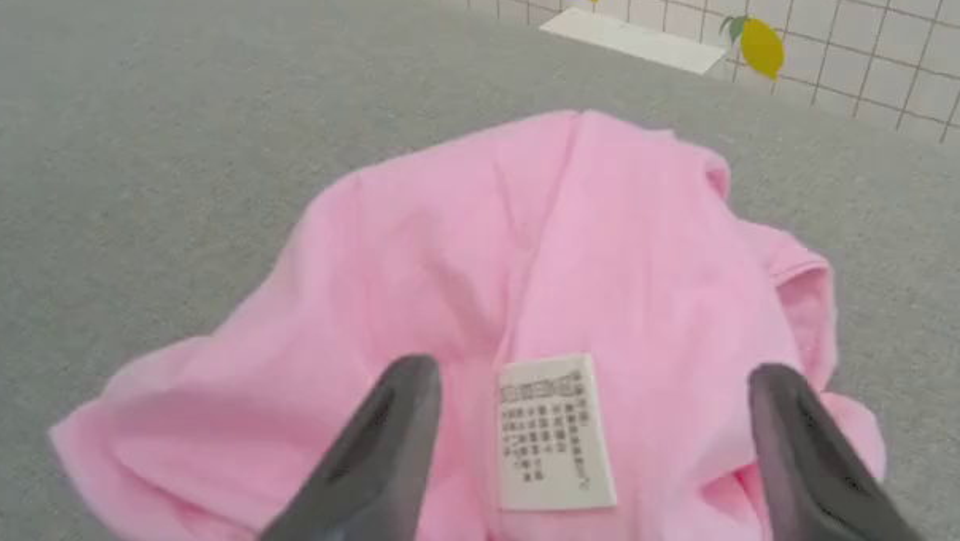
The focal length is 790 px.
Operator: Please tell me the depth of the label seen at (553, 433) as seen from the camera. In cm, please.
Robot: The camera is 14.3 centimeters from the label seen at (553, 433).
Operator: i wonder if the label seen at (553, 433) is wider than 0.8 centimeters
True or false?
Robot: true
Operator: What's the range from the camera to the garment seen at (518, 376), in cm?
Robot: Maybe 14.8 centimeters.
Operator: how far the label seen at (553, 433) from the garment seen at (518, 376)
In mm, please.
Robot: Somewhere around 13 millimeters.
